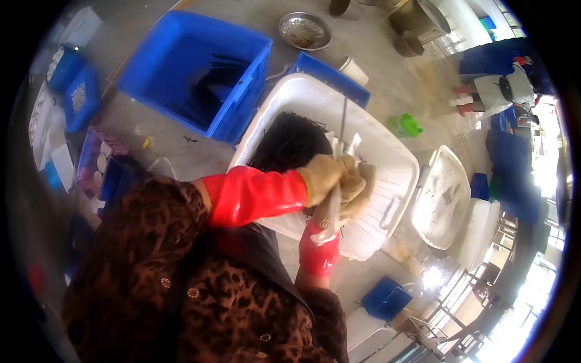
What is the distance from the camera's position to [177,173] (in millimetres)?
1120

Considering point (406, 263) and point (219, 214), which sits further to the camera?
point (406, 263)

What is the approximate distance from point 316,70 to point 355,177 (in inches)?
40.22

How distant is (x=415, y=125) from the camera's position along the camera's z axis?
3.402 feet

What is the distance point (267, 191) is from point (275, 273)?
13.7 centimetres

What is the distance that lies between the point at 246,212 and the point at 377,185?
0.799 m

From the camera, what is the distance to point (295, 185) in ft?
1.019

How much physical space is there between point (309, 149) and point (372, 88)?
0.913 meters

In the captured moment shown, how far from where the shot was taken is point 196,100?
0.694 meters

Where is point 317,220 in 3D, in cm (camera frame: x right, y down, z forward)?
(6.1, 6.4, 37.1)

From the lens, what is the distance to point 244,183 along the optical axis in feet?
0.945

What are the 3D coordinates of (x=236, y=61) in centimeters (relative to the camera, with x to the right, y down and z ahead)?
(-20.8, -53.0, 62.4)

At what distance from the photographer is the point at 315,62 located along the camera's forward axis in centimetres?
92.3

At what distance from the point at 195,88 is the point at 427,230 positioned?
65.02 inches

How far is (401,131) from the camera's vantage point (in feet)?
3.939

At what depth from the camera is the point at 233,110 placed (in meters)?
0.679

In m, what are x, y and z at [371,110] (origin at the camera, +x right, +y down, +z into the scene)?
(0.676, -0.622, 1.290)

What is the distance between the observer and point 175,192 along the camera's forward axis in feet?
0.798

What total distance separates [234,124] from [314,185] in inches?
23.49
